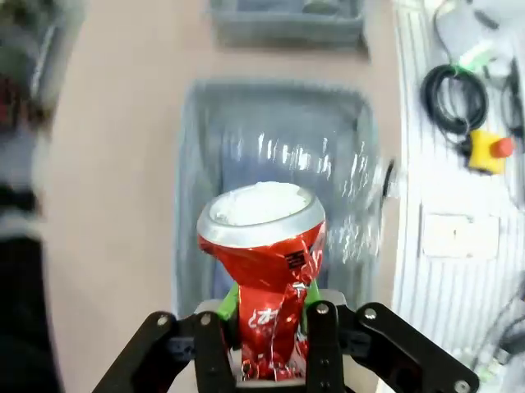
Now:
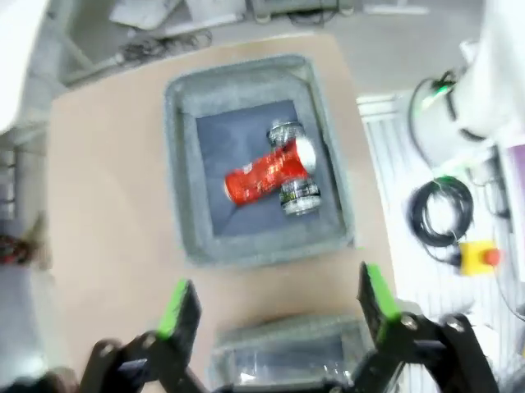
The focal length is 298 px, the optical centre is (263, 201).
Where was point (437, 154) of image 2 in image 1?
[456, 45]
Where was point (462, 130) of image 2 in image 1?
[477, 14]
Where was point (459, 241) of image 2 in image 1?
[471, 132]
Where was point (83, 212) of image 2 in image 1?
[119, 12]
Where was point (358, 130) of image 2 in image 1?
out of view
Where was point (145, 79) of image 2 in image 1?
out of view
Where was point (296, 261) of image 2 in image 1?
[305, 61]
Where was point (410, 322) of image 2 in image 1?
on the gripper
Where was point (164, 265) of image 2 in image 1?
[179, 49]
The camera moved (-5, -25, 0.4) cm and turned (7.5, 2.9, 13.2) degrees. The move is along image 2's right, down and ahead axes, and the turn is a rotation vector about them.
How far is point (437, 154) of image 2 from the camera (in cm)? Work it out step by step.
In image 1: (456, 45)
Lens distortion: too large to triangulate
Estimated depth ≈ 52.6 cm
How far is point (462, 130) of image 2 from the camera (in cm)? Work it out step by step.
In image 1: (477, 14)
Lens distortion: too large to triangulate
Estimated depth ≈ 42.4 cm
